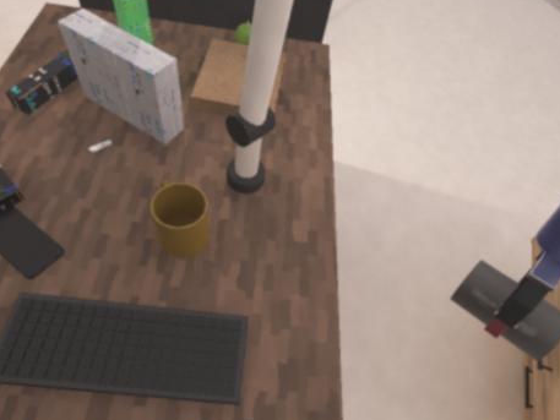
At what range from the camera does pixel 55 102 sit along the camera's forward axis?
817 millimetres

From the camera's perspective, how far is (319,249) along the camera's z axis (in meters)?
0.706

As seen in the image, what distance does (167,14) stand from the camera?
122.0 cm

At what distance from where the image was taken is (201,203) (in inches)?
25.36

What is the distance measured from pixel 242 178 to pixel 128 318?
0.320 m

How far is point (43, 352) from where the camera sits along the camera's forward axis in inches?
21.01

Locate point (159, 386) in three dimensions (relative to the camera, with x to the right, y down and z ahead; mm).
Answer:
(-172, 252, 528)

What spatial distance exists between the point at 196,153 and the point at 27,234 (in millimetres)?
340

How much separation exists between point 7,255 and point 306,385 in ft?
1.729

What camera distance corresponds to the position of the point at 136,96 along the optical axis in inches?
28.51

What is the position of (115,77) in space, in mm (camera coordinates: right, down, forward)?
(-313, -250, 719)

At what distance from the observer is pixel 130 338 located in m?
0.557

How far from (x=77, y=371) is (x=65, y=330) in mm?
66

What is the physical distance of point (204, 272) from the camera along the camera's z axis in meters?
0.649

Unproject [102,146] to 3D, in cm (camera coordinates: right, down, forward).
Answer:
(-35.9, -12.8, 75.9)

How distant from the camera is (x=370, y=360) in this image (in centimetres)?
126.0
